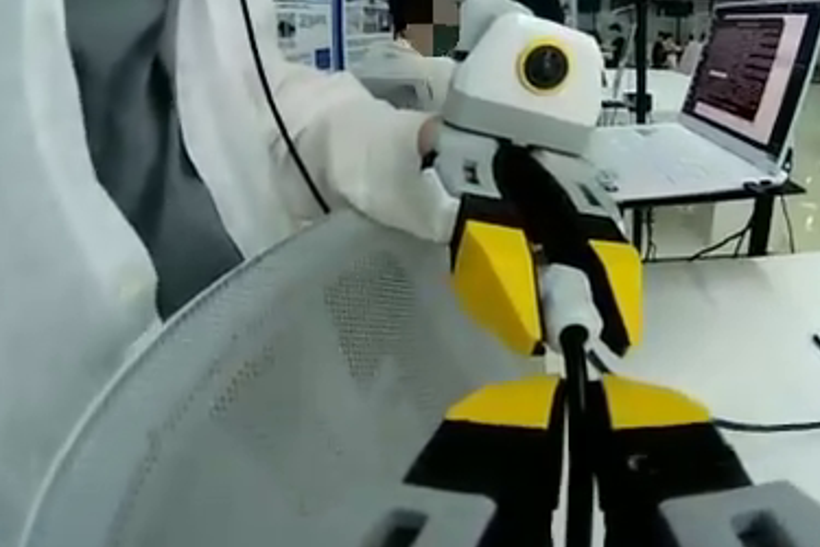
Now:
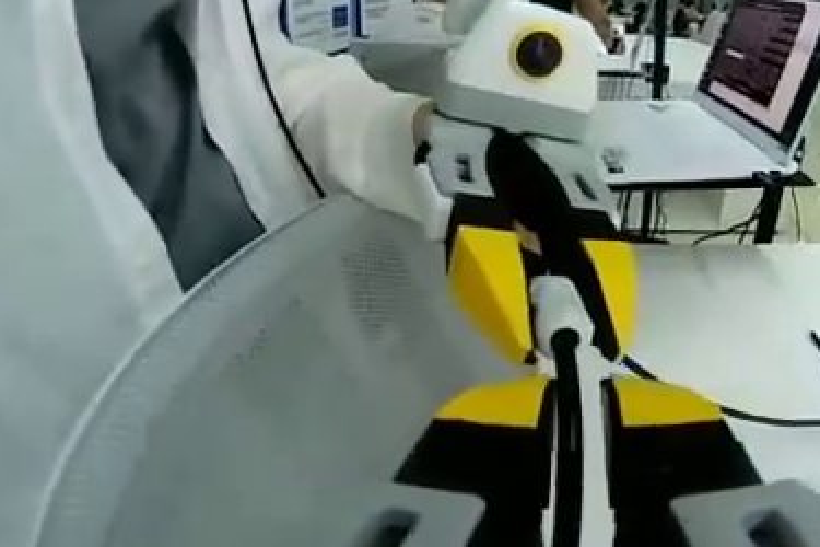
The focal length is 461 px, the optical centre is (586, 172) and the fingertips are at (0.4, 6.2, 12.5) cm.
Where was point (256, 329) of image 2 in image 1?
[257, 343]
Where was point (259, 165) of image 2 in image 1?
[244, 187]
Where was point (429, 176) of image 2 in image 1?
[436, 179]
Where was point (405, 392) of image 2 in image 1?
[406, 412]
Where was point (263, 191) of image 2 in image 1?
[244, 216]
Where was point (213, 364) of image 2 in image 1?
[213, 376]
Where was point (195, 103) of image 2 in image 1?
[174, 124]
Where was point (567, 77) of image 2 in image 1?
[572, 90]
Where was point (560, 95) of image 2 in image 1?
[565, 107]
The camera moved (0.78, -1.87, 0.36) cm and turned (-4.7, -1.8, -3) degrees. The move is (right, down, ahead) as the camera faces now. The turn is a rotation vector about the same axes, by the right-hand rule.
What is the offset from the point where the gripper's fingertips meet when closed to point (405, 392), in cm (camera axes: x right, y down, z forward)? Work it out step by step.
Same point in image 1: (406, 412)
Lens distortion: noticeable, but triangulation still works here
With the camera's turn undone = (406, 412) rotated by (4.7, 1.8, 3) degrees = (418, 355)
Disparity in y = 355 - 392 = -37 px
Pixels from centre = 355 - 172 = 183 px
Depth = (focal length * move down - pixels from centre * move ahead) / disparity = (461 * (-1.87) - 183 * 0.36) / (-37) = (-862.07 - 65.88) / (-37) = -927.95 / (-37) = 25.1 cm
Right of the camera ~ -11.4 cm
Down from the camera ~ 13.9 cm
From the fingertips = (right, down, depth) - fingertips = (-11.4, 13.9, 25.1) - (0.4, 6.2, 12.5) = (-11.8, 7.7, 12.6) cm
Would closing now pinch that exact spot? no
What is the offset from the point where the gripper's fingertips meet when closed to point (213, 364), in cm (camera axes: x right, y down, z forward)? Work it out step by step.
Same point in image 1: (213, 376)
Lens distortion: too large to triangulate
Depth ~ 14.2 cm
Right of the camera ~ -16.7 cm
Down from the camera ~ 8.6 cm
From the fingertips = (right, down, depth) - fingertips = (-16.7, 8.6, 14.2) - (0.4, 6.2, 12.5) = (-17.1, 2.4, 1.7) cm
Would closing now pinch that exact spot? no
